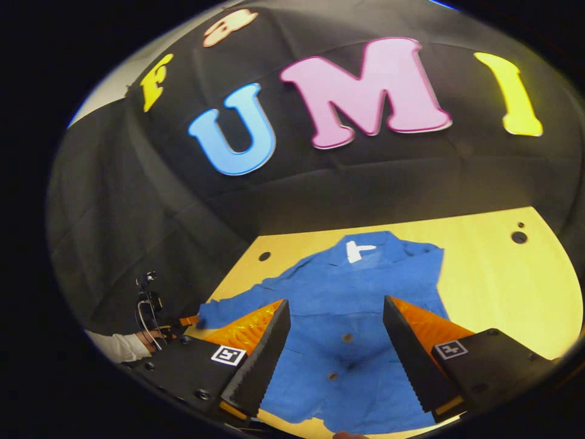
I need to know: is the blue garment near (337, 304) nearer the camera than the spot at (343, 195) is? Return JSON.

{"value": true}

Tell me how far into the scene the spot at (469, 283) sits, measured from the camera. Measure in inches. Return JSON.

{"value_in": 10.5}

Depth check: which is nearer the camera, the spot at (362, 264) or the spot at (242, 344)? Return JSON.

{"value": "spot at (242, 344)"}

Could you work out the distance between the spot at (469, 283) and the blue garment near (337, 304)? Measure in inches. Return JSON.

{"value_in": 12.3}

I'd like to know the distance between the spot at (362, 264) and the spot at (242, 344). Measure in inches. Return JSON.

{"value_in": 18.3}

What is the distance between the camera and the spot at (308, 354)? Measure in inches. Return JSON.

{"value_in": 12.0}

